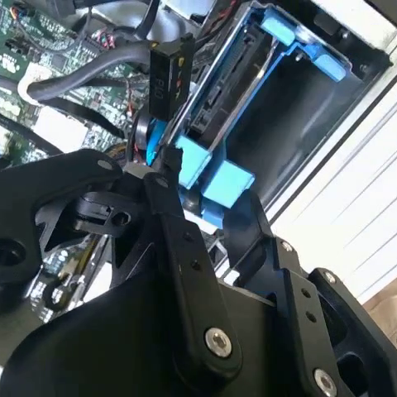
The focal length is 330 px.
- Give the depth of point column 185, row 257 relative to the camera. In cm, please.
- About 8.1 cm from the camera.
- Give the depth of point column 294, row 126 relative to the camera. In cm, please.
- About 21.8 cm from the camera.
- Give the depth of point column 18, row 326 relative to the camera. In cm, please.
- About 6.1 cm from the camera.
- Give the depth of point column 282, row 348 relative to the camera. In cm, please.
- About 7.7 cm from the camera.
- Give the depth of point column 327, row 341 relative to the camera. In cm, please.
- About 7.8 cm from the camera.
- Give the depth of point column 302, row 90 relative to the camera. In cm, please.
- About 23.5 cm from the camera.
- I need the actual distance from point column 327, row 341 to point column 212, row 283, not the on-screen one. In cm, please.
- Roughly 3.1 cm.
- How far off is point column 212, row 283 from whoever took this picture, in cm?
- Estimated at 7.8 cm.
